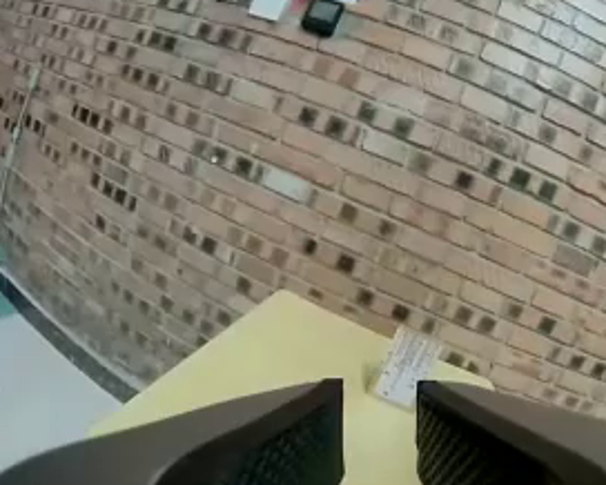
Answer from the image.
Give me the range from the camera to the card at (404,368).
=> ~57.8 cm
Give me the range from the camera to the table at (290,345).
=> ~66.8 cm
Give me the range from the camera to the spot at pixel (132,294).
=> ~108.4 cm
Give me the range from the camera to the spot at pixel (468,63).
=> ~64.6 cm
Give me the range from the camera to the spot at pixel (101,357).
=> ~120.5 cm
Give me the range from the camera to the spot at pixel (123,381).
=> ~117.2 cm
